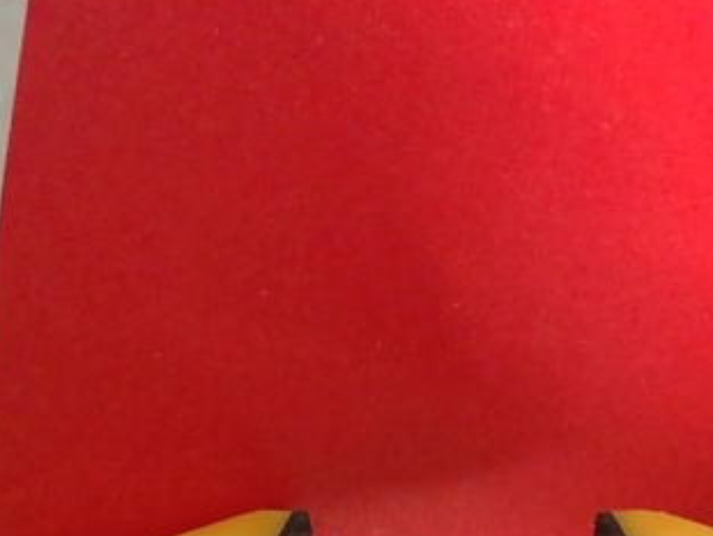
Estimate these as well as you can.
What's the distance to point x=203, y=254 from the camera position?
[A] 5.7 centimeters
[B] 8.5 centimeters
B
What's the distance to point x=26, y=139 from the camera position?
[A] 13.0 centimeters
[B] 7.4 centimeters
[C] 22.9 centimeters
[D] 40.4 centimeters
B
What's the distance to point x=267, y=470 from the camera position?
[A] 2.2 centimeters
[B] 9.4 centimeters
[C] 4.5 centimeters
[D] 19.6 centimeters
B
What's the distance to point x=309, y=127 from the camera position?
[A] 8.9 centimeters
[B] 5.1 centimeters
A
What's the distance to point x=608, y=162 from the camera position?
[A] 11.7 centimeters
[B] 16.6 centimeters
A
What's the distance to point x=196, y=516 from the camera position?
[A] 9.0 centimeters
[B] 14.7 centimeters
A
